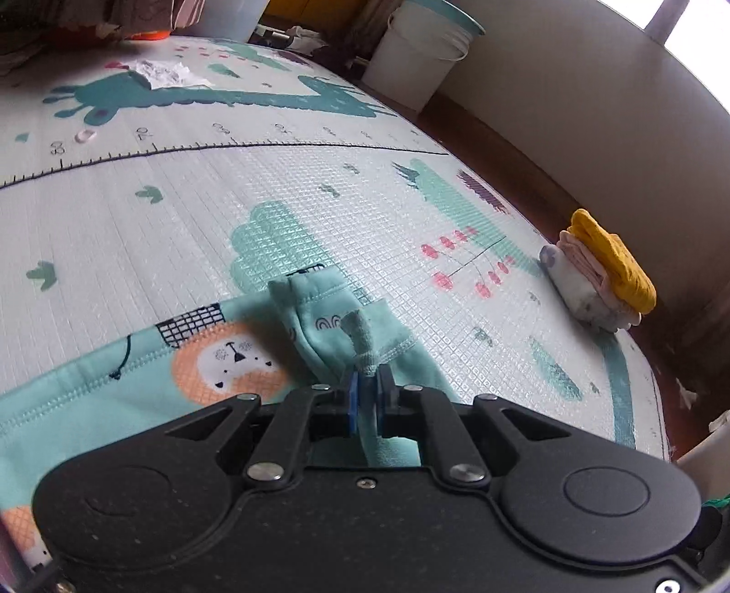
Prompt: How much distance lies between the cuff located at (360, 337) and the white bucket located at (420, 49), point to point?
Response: approximately 1.159 metres

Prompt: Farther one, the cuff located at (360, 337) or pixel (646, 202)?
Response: pixel (646, 202)

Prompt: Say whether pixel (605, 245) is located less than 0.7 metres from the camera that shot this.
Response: yes

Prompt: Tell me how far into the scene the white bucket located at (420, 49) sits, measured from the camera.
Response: approximately 0.917 metres

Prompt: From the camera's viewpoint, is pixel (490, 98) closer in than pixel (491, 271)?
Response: no

